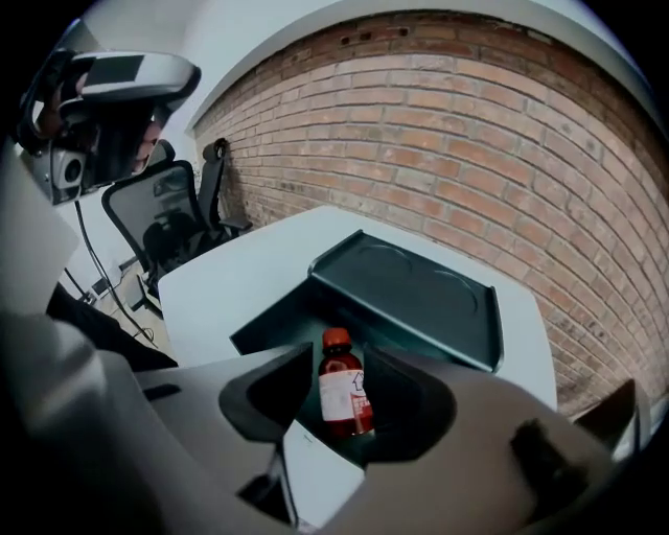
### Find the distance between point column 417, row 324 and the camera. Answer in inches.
Around 6 in.

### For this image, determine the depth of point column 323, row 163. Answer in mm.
Around 540 mm.

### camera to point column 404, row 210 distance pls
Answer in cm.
Around 46 cm.

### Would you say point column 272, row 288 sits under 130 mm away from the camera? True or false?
False.

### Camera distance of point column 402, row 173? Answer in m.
Around 0.40 m.

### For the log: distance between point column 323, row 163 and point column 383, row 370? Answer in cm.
Around 66 cm.

